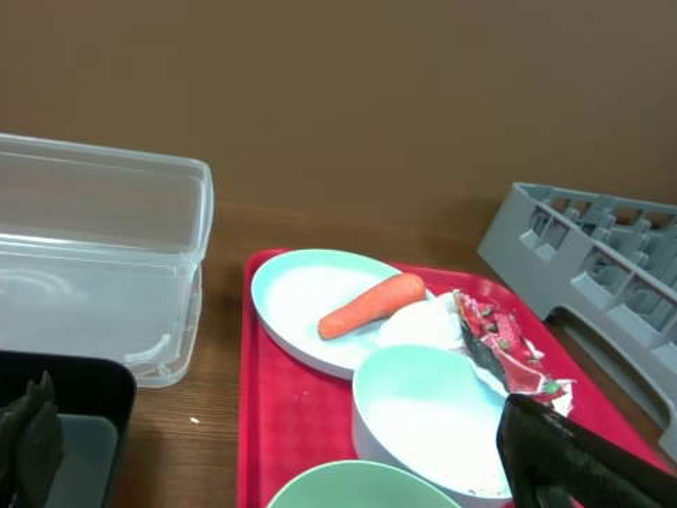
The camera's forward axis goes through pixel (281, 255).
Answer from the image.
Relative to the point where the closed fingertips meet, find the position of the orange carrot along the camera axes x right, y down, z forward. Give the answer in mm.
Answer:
(112, -2, 328)
